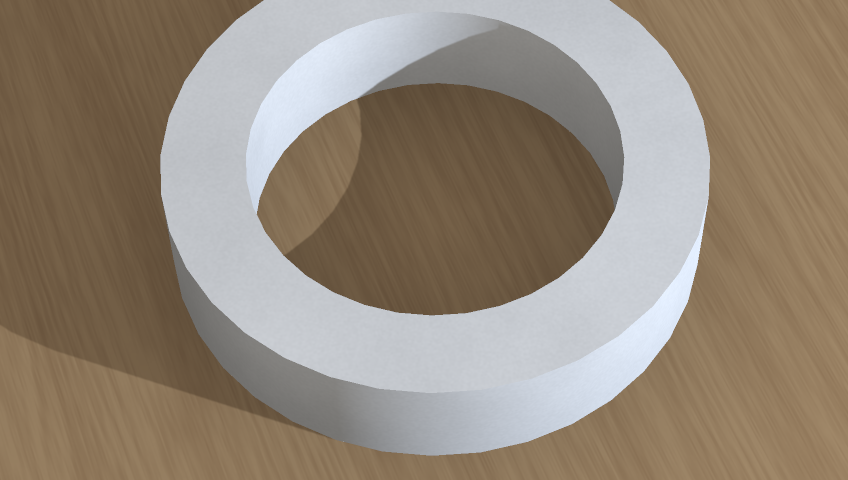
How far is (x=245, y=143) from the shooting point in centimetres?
43.5

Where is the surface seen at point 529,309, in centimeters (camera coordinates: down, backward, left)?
(1.3, -41.1, -2.0)

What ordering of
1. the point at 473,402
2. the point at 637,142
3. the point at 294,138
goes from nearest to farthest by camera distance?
the point at 473,402 → the point at 637,142 → the point at 294,138

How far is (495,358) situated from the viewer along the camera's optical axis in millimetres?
405

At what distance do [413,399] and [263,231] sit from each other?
0.155 ft

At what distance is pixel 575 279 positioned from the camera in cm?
41.5

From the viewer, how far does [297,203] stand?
1.495 ft

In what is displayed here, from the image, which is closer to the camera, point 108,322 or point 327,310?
point 327,310

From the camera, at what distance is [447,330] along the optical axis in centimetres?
40.9

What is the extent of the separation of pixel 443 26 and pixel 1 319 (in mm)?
111

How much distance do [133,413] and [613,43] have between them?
0.125 metres

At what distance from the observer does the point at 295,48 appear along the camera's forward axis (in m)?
0.449

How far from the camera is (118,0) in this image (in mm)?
488

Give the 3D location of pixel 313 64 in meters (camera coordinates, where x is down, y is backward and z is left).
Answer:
(-0.037, -0.453, 0.023)

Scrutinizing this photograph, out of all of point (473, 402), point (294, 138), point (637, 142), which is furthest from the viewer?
point (294, 138)

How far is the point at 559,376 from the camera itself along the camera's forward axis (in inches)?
16.01

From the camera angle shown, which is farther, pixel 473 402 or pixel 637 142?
pixel 637 142

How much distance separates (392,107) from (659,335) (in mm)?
84

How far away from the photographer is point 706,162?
43.1cm

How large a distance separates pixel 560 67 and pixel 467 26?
0.022m

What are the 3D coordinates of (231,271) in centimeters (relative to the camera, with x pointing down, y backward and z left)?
(0.6, -41.7, 3.7)
